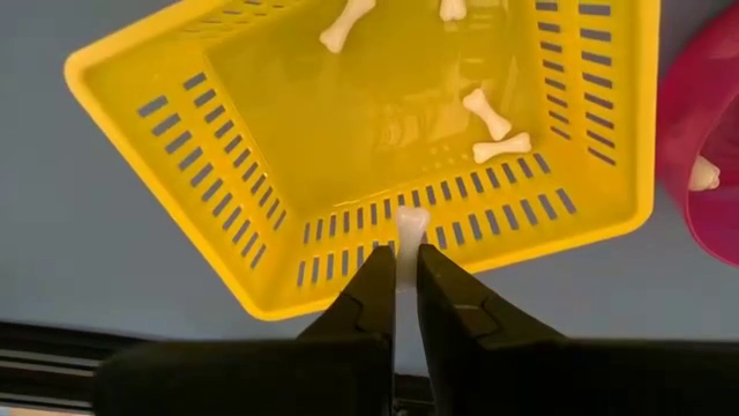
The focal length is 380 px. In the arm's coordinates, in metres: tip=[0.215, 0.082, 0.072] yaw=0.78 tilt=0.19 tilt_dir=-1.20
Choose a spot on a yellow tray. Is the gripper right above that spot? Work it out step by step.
Yellow tray: pixel (381, 127)
Spot straight below the gripper: (406, 163)
Gap right in the image ≈ -0.012 m
Gap up in the image ≈ 0.018 m
Image right, in the arm's axes = (cos(yaw), sin(yaw)) = (cos(0.78), sin(0.78)) = (0.711, 0.703)
Image up, in the arm's axes = (-sin(yaw), cos(yaw)) = (-0.703, 0.711)
Move = gap right × image right + gap up × image up = -0.012 × (0.711, 0.703) + 0.018 × (-0.703, 0.711) = (-0.021, 0.004) m
New position = tip + move = (0.215, 0.082) + (-0.021, 0.004) = (0.194, 0.086) m
Length of the move = √((-0.021)² + 0.004²) = 0.021 m
Lined up (within 0.02 m)? 0.021 ≥ 0.02, so no
